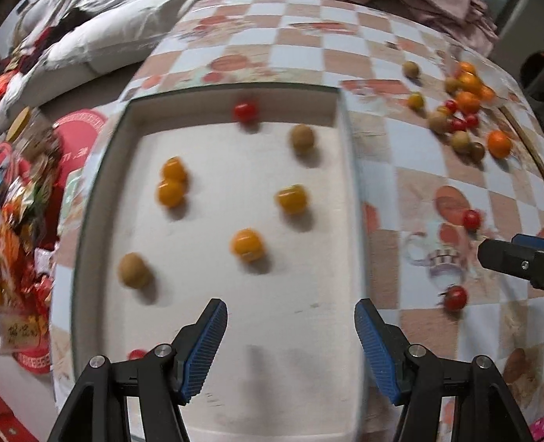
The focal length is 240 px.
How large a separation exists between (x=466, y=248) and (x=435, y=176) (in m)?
0.078

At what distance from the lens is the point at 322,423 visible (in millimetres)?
128

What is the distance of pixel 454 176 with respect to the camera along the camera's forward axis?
19.7 cm

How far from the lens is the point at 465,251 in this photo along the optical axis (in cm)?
17.1

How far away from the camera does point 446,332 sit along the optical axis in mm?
148

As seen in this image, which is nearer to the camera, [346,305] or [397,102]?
[346,305]

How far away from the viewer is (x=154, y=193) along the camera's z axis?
19.1cm

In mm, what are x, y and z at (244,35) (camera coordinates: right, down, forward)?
(-47, -279, 282)

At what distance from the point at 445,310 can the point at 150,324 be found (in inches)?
9.39

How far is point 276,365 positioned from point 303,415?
0.149 feet

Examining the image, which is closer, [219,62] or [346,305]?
[346,305]

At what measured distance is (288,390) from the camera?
0.452ft

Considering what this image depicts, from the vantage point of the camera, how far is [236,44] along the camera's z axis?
0.272 metres

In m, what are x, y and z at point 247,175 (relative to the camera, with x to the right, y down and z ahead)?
(-0.020, -0.037, 0.194)

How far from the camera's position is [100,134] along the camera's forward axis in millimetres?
226

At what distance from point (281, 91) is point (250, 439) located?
11.24 inches

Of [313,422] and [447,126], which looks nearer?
[313,422]

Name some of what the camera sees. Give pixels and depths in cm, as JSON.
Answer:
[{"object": "white tray", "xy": [349, 192], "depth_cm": 16.8}, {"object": "red tomato", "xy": [245, 110], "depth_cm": 19.9}]
